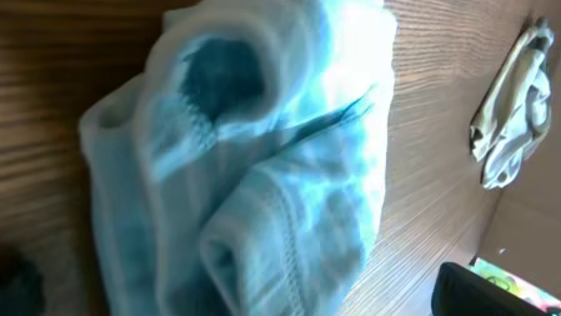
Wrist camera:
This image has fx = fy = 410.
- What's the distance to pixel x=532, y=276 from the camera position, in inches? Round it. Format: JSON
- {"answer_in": 32}
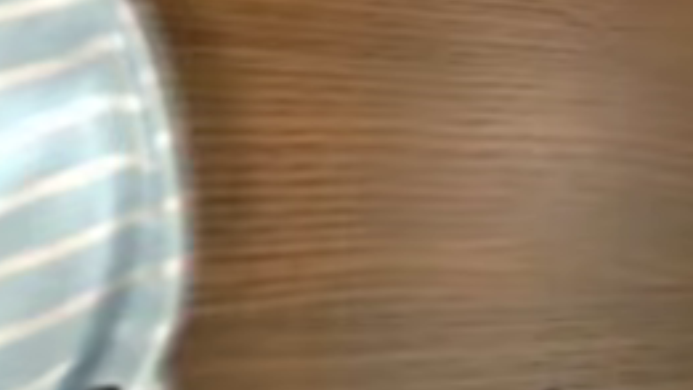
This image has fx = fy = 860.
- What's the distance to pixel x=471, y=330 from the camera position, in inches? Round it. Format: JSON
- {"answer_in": 7}
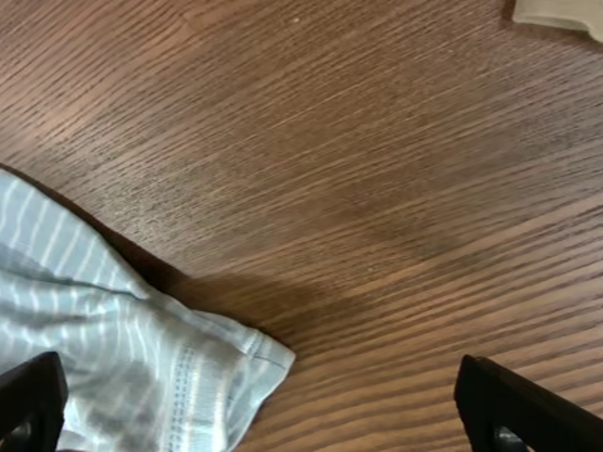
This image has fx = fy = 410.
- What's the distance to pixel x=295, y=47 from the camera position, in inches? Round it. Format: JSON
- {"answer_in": 6}
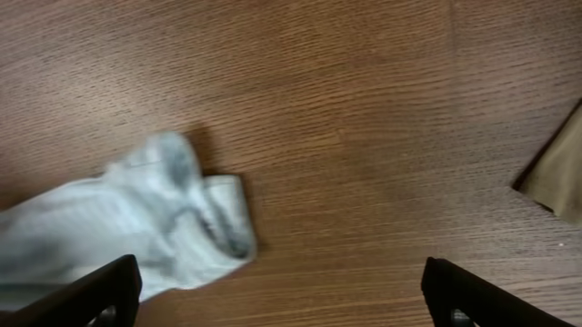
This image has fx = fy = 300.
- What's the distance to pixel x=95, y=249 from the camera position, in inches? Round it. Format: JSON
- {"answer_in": 9}
